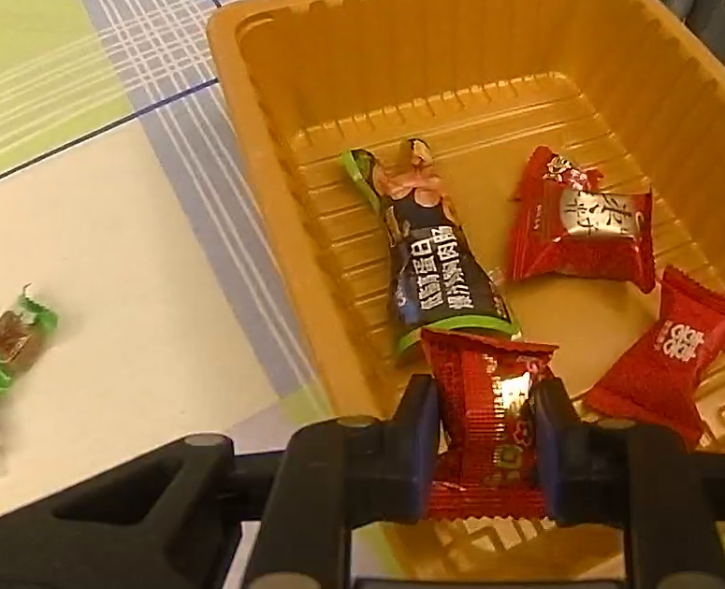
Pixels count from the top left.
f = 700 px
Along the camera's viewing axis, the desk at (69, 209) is 0.309 m out.
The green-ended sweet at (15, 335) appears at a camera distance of 0.261 m.
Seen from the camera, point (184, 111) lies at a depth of 0.342 m.
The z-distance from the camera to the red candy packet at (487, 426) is 0.140 m.
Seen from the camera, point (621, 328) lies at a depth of 0.280 m.
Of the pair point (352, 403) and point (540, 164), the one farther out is point (540, 164).
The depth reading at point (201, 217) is 0.309 m.
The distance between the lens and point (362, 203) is 0.312 m.
